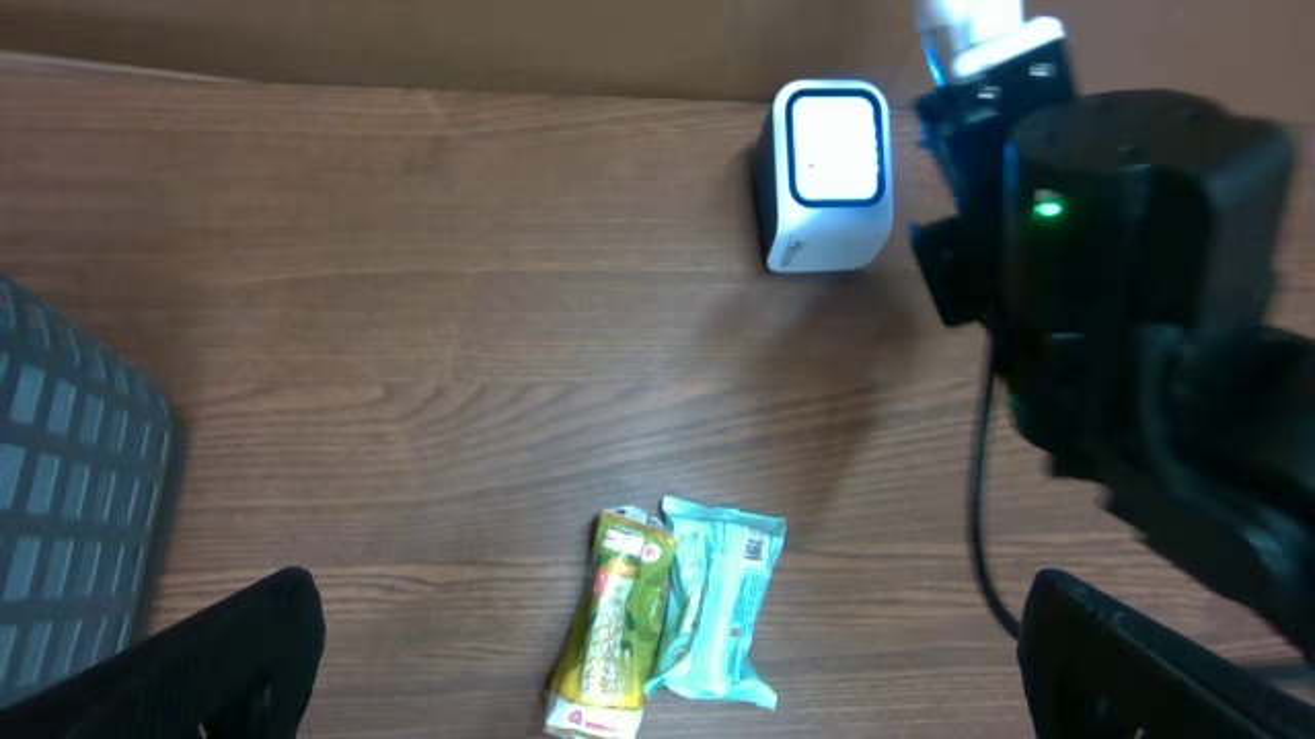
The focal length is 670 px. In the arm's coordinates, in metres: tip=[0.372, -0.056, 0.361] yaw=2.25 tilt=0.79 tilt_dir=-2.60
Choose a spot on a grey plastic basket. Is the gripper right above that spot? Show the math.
Grey plastic basket: at (89, 430)
Where the gripper would land: (584, 598)
Error right in the image ~ -0.251 m
Error up in the image ~ 0.076 m
Image right, in the arm's axes = (cos(yaw), sin(yaw)) = (cos(2.25), sin(2.25)) = (-0.628, 0.778)
Image up, in the arm's axes = (-sin(yaw), cos(yaw)) = (-0.778, -0.628)
Move = error right * image right + error up * image up = -0.251 * (-0.628, 0.778) + 0.076 * (-0.778, -0.628) = (0.098, -0.243) m
Target = tip + move = (0.372, -0.056) + (0.098, -0.243) = (0.470, -0.299) m
Length of the move = sqrt(0.098**2 + (-0.243)**2) = 0.262 m
Lined up (within 0.02 m)? 0.262 >= 0.02, so no
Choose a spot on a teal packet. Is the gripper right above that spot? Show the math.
Teal packet: at (728, 540)
Where the gripper would land: (584, 598)
Error right in the image ~ 0.094 m
Error up in the image ~ 0.037 m
Image right, in the arm's axes = (cos(yaw), sin(yaw)) = (cos(2.25), sin(2.25)) = (-0.628, 0.778)
Image up, in the arm's axes = (-sin(yaw), cos(yaw)) = (-0.778, -0.628)
Move = error right * image right + error up * image up = 0.094 * (-0.628, 0.778) + 0.037 * (-0.778, -0.628) = (-0.088, 0.050) m
Target = tip + move = (0.372, -0.056) + (-0.088, 0.050) = (0.284, -0.006) m
Length of the move = sqrt((-0.088)**2 + 0.050**2) = 0.101 m
Lined up (within 0.02 m)? 0.101 >= 0.02, so no
